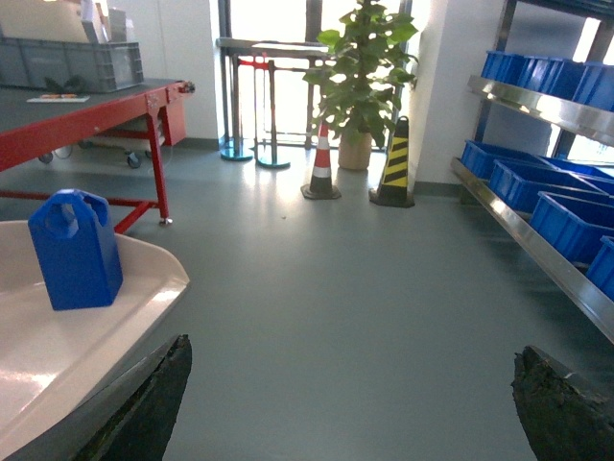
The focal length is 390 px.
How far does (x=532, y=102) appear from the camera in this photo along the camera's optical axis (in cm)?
180.7

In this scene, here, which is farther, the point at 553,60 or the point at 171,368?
the point at 553,60

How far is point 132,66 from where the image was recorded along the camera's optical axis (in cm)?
207.8

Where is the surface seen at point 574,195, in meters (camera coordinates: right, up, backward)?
(1.295, 0.205, -1.910)

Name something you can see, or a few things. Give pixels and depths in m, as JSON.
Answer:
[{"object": "tray", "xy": [67, 356], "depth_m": 0.260}, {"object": "shelf", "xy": [537, 245], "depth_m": 1.695}]

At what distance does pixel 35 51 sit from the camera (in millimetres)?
1809

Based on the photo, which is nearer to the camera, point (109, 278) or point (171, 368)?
point (171, 368)

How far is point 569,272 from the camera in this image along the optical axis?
58.31 inches

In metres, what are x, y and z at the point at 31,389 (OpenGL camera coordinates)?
(-0.179, -0.096, -0.238)

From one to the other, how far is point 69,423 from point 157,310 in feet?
0.807

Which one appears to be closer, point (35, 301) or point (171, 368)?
point (171, 368)

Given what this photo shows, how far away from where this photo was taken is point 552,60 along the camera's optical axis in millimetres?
1751

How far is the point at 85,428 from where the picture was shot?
66 millimetres

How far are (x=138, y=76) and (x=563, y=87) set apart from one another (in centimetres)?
216.1

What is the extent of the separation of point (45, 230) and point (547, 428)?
1.044 ft

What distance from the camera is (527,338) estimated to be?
1653 millimetres

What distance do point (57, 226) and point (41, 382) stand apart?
111 mm

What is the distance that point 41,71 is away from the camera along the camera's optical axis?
184.1 centimetres
